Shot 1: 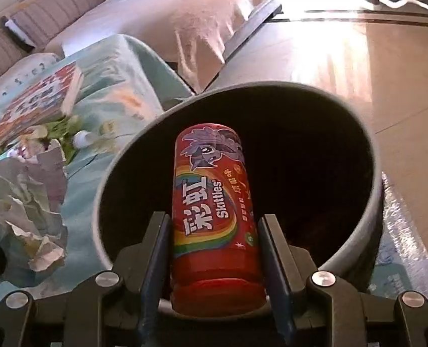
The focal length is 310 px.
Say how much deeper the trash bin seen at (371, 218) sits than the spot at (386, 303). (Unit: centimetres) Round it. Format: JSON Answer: {"value_cm": 7}
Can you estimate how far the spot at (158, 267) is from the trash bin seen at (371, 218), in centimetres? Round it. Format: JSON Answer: {"value_cm": 11}
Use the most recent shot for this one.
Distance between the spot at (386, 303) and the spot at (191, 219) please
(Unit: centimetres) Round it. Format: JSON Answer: {"value_cm": 7}
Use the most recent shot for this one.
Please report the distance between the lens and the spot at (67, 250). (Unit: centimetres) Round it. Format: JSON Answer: {"value_cm": 23}
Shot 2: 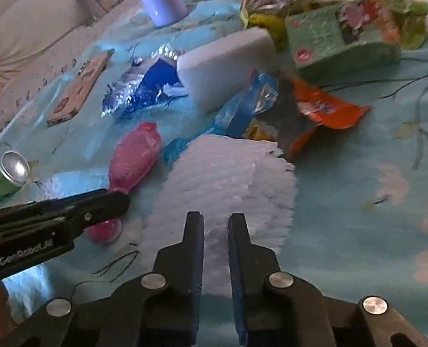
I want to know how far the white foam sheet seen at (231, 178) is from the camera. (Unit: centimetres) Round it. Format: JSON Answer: {"value_cm": 15}
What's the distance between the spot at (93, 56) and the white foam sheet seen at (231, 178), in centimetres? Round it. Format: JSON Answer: {"value_cm": 49}
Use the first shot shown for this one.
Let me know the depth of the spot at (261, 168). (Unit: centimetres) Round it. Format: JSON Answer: {"value_cm": 30}
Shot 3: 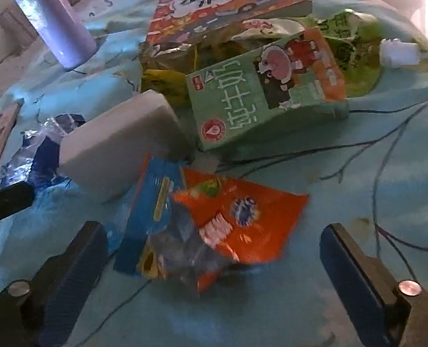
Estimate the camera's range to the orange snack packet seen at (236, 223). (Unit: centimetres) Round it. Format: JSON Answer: {"value_cm": 14}
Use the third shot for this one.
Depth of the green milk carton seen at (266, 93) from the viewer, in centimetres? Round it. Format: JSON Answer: {"value_cm": 16}
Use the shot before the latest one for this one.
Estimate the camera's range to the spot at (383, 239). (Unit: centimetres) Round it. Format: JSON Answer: {"value_cm": 14}
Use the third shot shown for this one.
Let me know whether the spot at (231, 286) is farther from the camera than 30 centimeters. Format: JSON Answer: {"value": false}
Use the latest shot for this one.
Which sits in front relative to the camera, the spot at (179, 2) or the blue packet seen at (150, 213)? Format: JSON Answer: {"value": "blue packet seen at (150, 213)"}
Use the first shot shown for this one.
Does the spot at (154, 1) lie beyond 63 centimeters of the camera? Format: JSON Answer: {"value": true}
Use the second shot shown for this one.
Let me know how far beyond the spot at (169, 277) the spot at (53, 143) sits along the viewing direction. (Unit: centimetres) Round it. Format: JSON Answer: {"value_cm": 29}
